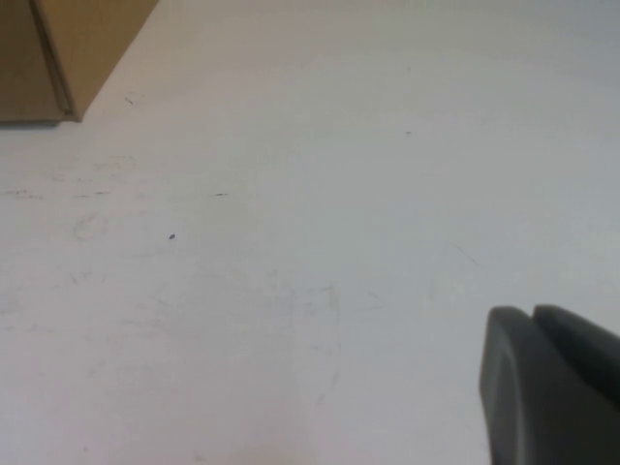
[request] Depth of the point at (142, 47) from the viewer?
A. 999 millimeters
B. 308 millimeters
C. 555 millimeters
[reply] C
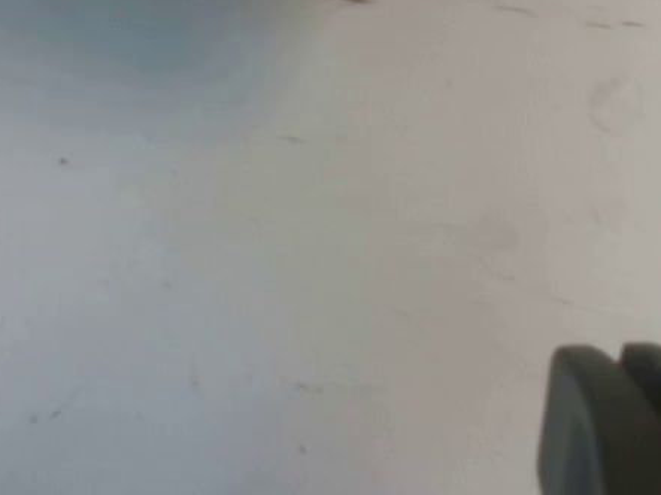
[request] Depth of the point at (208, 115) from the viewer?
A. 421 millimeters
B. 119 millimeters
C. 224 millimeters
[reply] A
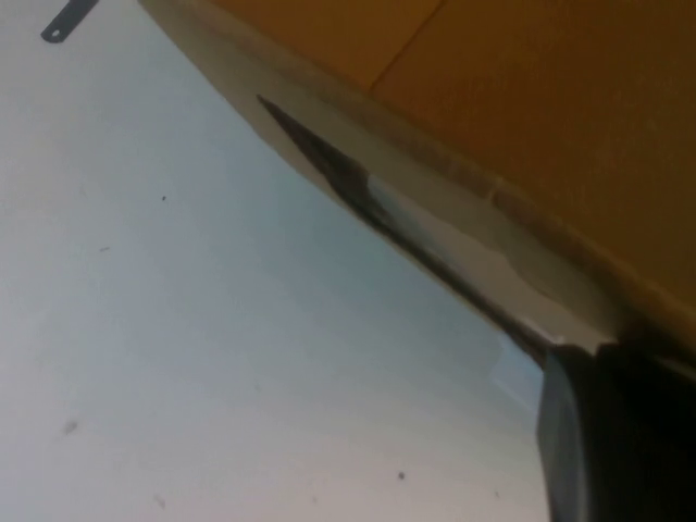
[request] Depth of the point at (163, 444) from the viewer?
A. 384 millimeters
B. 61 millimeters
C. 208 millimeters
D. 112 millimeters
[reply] A
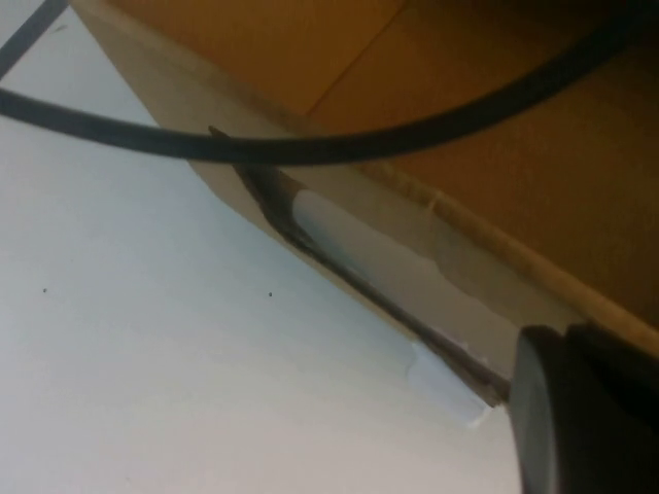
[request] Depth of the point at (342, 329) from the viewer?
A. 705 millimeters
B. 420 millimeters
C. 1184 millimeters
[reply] B
